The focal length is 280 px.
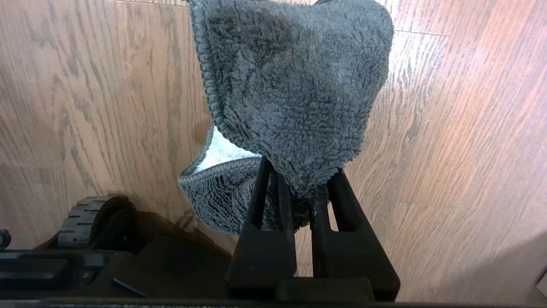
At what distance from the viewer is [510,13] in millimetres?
369

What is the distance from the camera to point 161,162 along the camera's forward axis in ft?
1.532

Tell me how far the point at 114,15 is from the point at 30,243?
0.487 metres

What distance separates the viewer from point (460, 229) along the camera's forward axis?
50.3 cm

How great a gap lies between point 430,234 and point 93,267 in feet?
1.801

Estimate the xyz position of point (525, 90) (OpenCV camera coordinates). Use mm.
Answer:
(374, -95, 406)

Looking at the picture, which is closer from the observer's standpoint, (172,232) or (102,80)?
(102,80)

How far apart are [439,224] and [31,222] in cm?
76.9

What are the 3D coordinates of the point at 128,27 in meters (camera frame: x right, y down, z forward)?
(-0.207, -0.178, 0.386)

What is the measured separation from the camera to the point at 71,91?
0.425 meters

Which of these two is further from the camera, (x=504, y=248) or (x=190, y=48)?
(x=504, y=248)

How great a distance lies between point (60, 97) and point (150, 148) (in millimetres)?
154

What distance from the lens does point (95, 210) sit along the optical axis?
16.30 inches

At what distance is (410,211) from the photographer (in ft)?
1.608

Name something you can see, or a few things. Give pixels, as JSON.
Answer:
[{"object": "cloth", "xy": [295, 89]}]

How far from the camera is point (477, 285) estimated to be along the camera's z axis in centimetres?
55.2

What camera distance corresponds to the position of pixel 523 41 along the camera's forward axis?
0.381 metres

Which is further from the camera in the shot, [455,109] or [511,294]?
[511,294]
